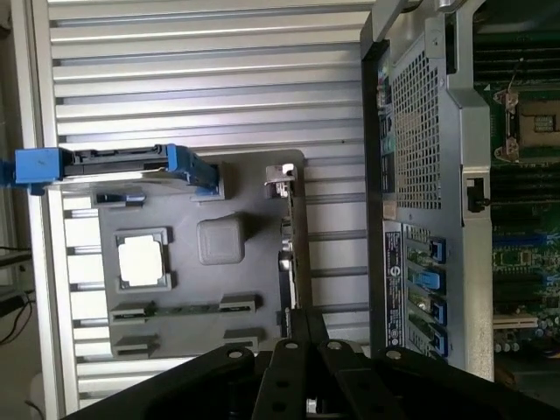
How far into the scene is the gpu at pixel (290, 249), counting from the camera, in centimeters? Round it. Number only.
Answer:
29
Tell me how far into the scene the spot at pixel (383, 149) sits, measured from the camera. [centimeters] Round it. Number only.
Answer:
34
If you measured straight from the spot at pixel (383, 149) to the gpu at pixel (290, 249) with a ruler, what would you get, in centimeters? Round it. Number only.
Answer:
14
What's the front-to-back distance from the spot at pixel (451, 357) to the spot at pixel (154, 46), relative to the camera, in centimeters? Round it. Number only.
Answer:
15
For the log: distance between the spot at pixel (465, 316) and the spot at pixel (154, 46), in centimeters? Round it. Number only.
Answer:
37
